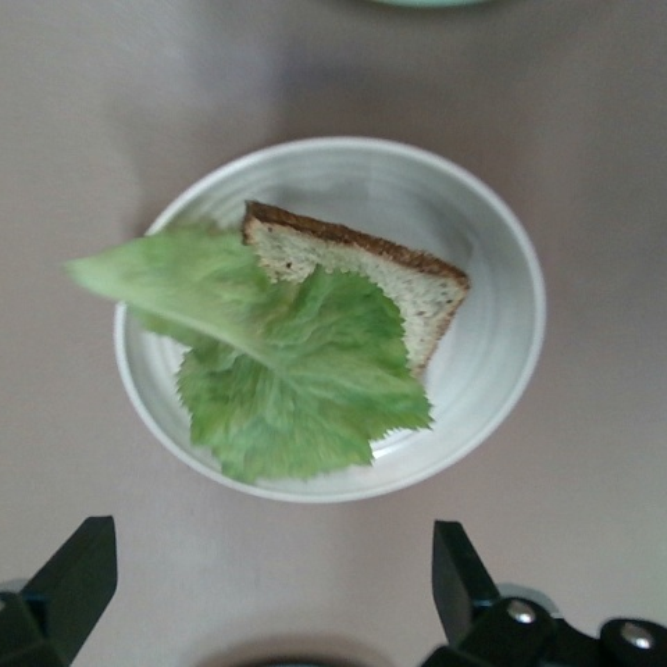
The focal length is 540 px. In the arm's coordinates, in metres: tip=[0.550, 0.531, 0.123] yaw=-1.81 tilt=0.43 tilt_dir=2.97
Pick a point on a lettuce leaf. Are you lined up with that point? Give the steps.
Lettuce leaf: at (293, 375)
Where the gripper would land: (281, 386)
Error right in the image ~ 0.006 m
Error up in the image ~ 0.007 m
Image right, in the arm's axes = (cos(yaw), sin(yaw)) = (cos(-1.81), sin(-1.81)) = (-0.237, -0.972)
Image up, in the arm's axes = (-sin(yaw), cos(yaw)) = (0.972, -0.237)
Move = error right * image right + error up * image up = 0.006 * (-0.237, -0.972) + 0.007 * (0.972, -0.237) = (0.005, -0.007) m
Target = tip + move = (0.550, 0.531) + (0.005, -0.007) = (0.555, 0.524) m
Length of the move = sqrt(0.005**2 + (-0.007)**2) = 0.009 m
Lined up (within 0.02 m)? 0.009 < 0.02, so yes
